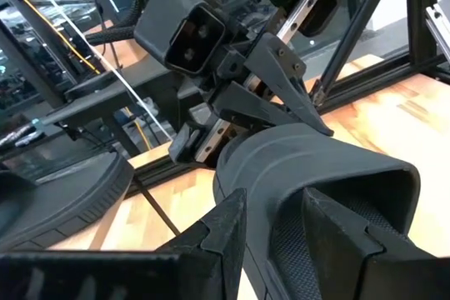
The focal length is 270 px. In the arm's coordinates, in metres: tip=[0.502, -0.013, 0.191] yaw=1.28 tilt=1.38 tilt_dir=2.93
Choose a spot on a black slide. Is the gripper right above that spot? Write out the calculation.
Black slide: pixel (37, 212)
Going straight down, the gripper lands at: (278, 204)
Error right in the picture ≈ -0.225 m
Error up in the picture ≈ 0.091 m, ignoring height (the point only appears below the landing spot because of the viewpoint)
Picture right, in the arm's axes = (cos(yaw), sin(yaw)) = (cos(1.28), sin(1.28)) = (0.287, 0.958)
Picture up, in the arm's axes = (-sin(yaw), cos(yaw)) = (-0.958, 0.287)
Move = error right * picture right + error up * picture up = -0.225 * (0.287, 0.958) + 0.091 * (-0.958, 0.287) = (-0.152, -0.189) m
Target = tip + move = (0.502, -0.013) + (-0.152, -0.189) = (0.350, -0.202) m
Distance to move = sqrt((-0.152)^2 + (-0.189)^2) = 0.243 m
Lined up (within 0.02 m)? 0.243 >= 0.02, so no
